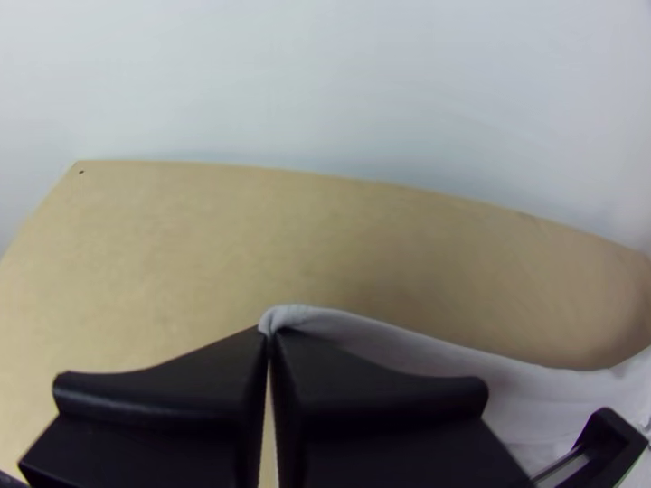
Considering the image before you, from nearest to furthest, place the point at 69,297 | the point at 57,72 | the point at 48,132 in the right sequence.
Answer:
the point at 69,297
the point at 57,72
the point at 48,132

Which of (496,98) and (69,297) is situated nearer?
(69,297)

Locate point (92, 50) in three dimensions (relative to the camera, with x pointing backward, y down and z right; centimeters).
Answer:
(-20.1, -20.1, -22.0)

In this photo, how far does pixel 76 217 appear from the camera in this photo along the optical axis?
223mm

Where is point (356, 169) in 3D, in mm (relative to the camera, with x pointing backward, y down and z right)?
(-359, -87, 38)

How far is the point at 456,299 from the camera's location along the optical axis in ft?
0.80

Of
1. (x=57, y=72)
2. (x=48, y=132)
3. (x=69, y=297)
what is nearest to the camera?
(x=69, y=297)

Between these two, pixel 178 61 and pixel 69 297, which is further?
pixel 178 61

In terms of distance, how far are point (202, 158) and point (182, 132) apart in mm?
40

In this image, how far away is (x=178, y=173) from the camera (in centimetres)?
28.9

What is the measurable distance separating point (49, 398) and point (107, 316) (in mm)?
74

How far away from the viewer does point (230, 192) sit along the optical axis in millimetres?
282

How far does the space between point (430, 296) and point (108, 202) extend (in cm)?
30.0

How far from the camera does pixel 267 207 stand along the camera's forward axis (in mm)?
276

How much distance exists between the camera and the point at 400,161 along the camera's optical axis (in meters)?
0.35

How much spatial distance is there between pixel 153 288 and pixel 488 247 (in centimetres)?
31.7

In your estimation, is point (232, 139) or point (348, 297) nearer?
point (348, 297)

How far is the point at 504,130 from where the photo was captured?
32.6cm

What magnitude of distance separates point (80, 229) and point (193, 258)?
0.393 ft

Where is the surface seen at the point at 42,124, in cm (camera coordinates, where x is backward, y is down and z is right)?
(-24.0, -15.2, -33.2)

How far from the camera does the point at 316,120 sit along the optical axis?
0.31m

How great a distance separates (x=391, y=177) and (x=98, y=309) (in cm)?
33.4

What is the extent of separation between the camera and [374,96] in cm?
29.4
